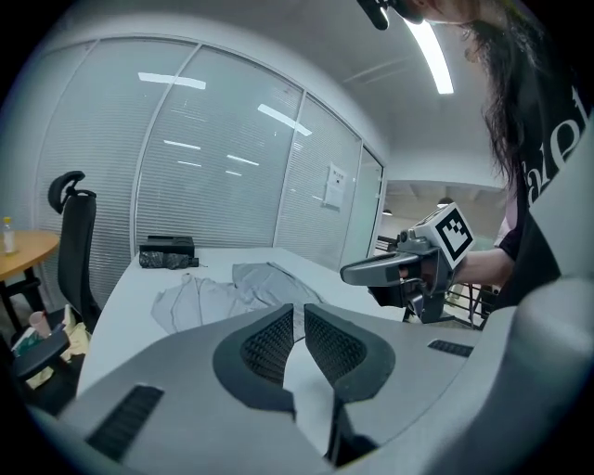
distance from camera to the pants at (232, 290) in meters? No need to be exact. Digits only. 0.43
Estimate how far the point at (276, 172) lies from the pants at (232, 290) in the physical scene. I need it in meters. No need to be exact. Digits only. 0.97
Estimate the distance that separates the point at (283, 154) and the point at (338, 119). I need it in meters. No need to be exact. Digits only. 0.99
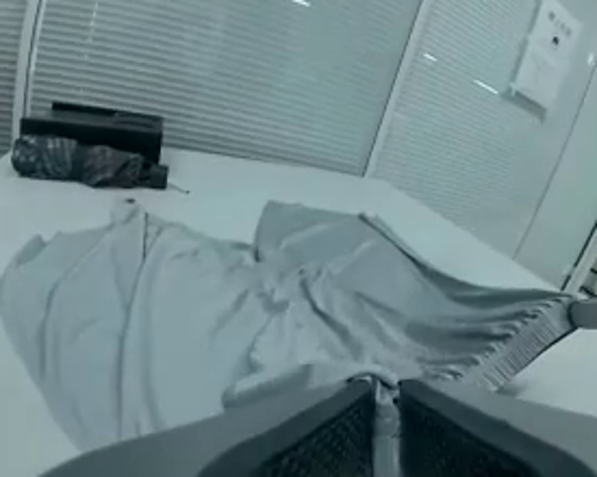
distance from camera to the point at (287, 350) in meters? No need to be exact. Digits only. 0.27
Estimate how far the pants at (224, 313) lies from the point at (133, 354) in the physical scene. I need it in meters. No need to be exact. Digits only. 0.09
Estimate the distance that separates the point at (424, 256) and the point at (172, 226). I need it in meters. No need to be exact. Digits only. 0.41
